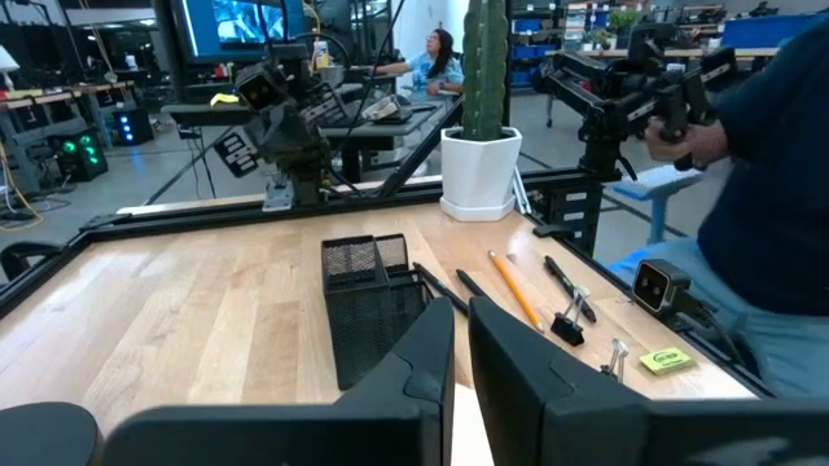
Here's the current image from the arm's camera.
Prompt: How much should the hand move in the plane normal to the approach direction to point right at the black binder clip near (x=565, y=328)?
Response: Move 13.4 centimetres right and 17.0 centimetres down.

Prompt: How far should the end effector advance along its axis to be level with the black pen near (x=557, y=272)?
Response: Around 38.1 centimetres to go.

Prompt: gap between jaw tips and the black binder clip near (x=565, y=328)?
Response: approx 34.0 centimetres

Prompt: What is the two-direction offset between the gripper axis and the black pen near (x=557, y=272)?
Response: You'd move 16.3 centimetres right and 16.5 centimetres down.

